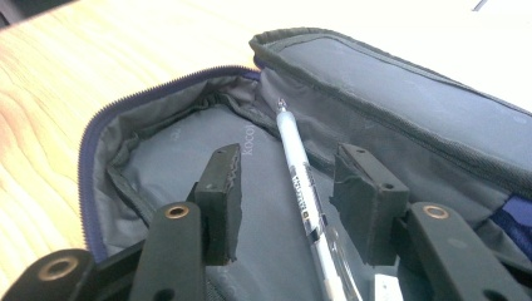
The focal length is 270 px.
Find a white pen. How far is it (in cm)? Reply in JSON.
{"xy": [309, 203], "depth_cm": 13.8}
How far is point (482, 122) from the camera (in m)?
0.143
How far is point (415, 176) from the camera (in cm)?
13.8
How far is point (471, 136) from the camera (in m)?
0.129
